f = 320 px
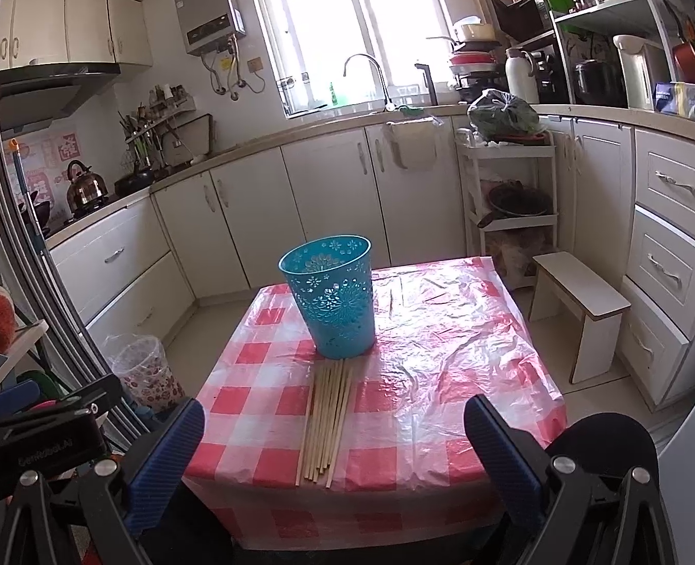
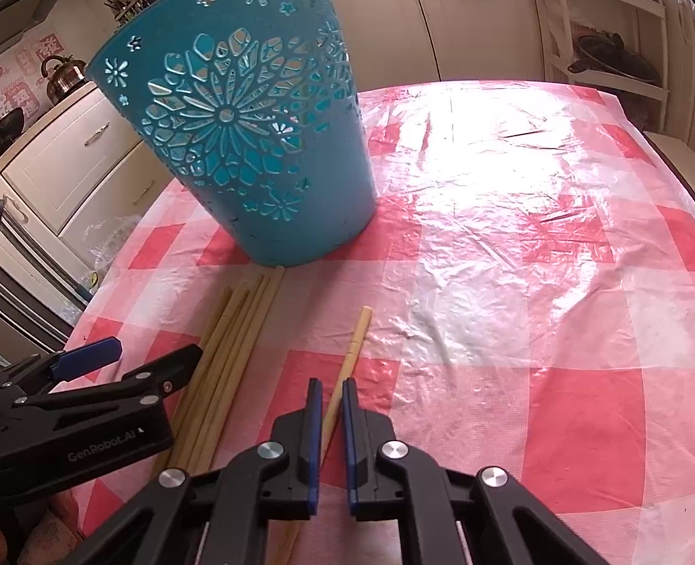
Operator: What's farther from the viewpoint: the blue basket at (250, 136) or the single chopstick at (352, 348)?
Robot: the single chopstick
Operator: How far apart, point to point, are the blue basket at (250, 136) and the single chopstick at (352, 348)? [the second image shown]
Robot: 10.2 centimeters
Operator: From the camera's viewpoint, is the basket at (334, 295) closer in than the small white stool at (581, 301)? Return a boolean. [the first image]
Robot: true
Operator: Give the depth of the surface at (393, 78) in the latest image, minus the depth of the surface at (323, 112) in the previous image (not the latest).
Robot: -75.2 centimeters
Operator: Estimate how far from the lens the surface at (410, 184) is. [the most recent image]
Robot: 20.2 centimeters
